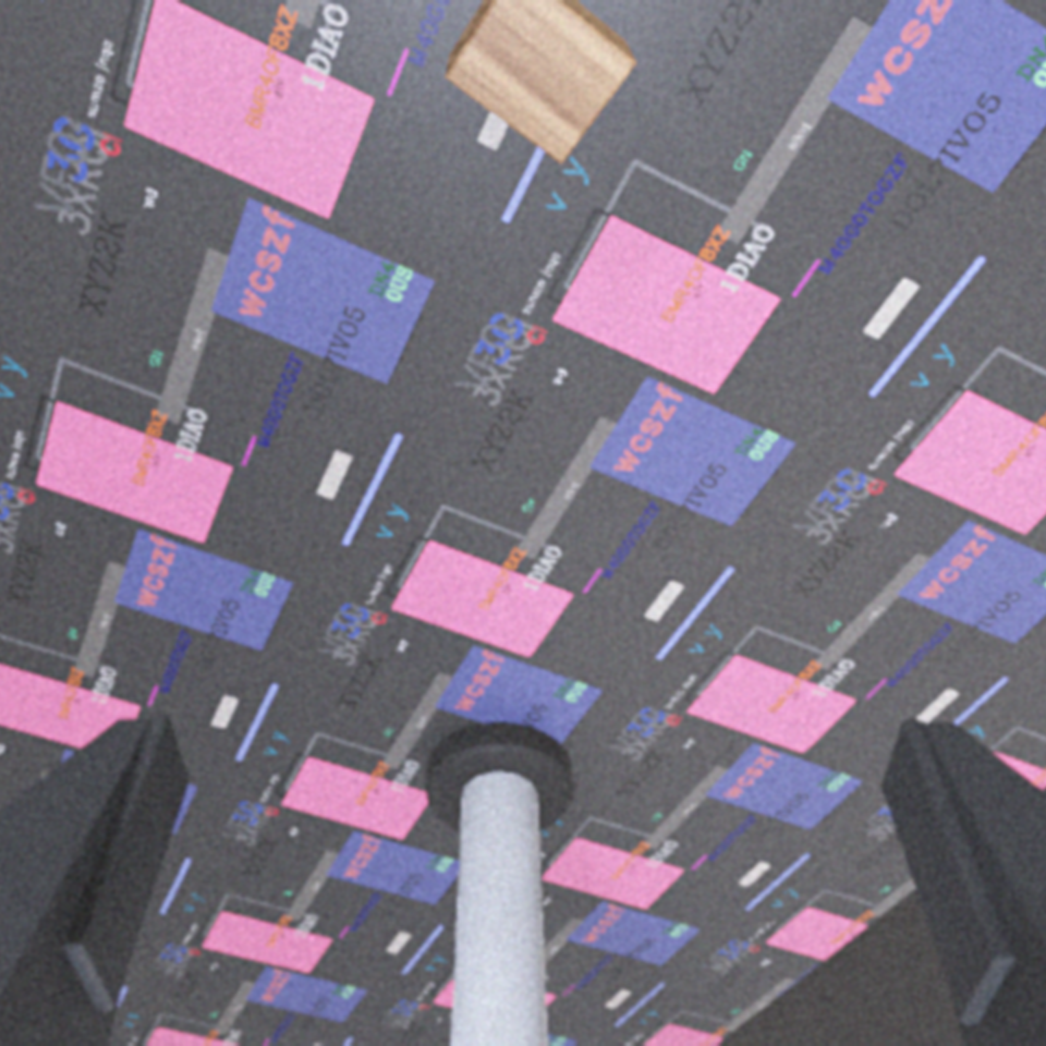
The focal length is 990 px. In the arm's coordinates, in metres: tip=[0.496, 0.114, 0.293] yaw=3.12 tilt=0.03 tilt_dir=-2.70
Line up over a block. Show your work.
Block: at (541, 68)
Where the gripper would land: (509, 91)
Error right in the image ~ 0.011 m
Error up in the image ~ 0.006 m
Image right, in the arm's axes = (cos(yaw), sin(yaw)) = (cos(3.12), sin(3.12)) = (-1.000, 0.022)
Image up, in the arm's axes = (-sin(yaw), cos(yaw)) = (-0.022, -1.000)
Move = error right * image right + error up * image up = 0.011 * (-1.000, 0.022) + 0.006 * (-0.022, -1.000) = (-0.011, -0.006) m
Target = tip + move = (0.496, 0.114) + (-0.011, -0.006) = (0.485, 0.108) m
Distance to move = sqrt((-0.011)**2 + (-0.006)**2) = 0.013 m
Already lined up (within 0.02 m)? 0.013 < 0.02, so yes
